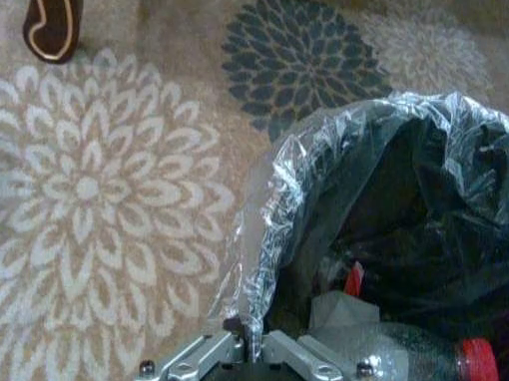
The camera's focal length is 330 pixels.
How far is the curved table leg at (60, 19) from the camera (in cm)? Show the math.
Real size ≈ 8.2 cm
Edges: (26, 19), (80, 20)
Size in pixels = √((80 - 26)² + (20 - 19)²) = 54 px
Depth = focal length × real size / size in pixels = 330 × 8.2 / 54 = 50.1 cm
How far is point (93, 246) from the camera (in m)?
0.47
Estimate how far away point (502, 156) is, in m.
0.18
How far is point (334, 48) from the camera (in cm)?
71.7
